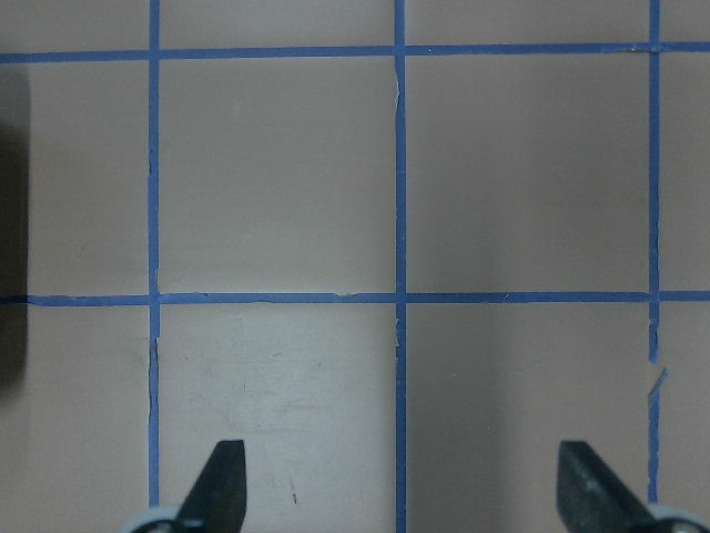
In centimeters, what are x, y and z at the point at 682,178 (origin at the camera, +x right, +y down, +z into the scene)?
(30.9, -8.6, 48.9)

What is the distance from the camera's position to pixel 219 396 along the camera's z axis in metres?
0.499

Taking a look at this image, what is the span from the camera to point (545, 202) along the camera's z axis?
0.492 m

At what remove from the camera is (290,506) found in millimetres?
497

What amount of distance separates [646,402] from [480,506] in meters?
0.186

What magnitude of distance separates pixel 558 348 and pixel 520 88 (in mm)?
251

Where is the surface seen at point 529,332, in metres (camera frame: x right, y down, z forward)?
(0.164, 0.061, 0.492)

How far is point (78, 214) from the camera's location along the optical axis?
1.650ft

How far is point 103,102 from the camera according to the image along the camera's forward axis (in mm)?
503

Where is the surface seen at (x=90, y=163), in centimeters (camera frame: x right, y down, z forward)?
(-26.2, -10.3, 50.3)

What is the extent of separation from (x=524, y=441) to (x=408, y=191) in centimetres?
26.3

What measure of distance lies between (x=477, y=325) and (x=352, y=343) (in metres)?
0.122

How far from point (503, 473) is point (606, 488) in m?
0.410

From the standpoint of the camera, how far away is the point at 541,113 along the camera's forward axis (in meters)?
0.492

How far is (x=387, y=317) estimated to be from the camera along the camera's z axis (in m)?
0.496

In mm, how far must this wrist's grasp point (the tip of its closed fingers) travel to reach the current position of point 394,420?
347

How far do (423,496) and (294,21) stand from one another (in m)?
0.475

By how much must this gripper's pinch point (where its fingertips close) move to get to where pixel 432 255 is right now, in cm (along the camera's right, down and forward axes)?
(5.9, -7.0, 33.5)

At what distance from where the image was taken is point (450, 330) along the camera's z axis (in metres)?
0.494

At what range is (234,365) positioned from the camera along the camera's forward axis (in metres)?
0.499

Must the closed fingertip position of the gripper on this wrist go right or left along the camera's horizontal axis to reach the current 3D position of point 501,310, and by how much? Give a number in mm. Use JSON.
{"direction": "right", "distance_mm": 126}

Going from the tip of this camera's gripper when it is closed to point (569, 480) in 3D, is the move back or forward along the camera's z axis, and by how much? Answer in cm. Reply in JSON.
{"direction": "back", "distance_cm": 2.3}
